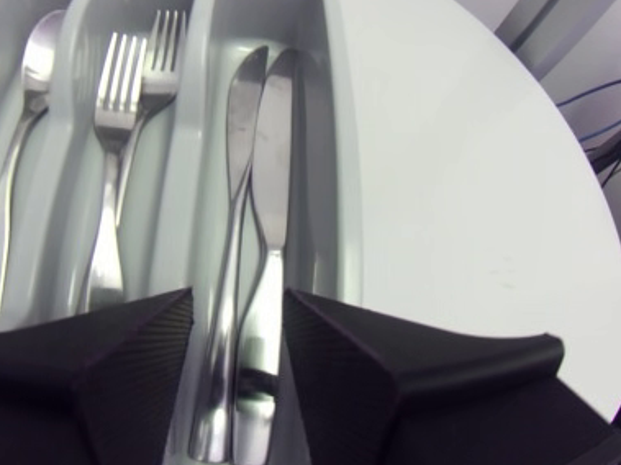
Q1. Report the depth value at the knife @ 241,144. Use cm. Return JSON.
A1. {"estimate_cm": 18.6}

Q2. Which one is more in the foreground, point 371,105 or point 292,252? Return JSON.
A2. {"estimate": "point 292,252"}

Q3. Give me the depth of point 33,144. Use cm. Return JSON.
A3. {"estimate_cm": 15.5}

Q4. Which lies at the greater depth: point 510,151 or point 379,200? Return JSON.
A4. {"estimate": "point 510,151"}

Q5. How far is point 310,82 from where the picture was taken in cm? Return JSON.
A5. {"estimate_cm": 17.8}

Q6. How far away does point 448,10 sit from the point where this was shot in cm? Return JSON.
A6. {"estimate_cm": 28.7}

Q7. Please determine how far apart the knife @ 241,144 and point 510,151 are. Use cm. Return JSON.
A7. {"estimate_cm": 19.6}

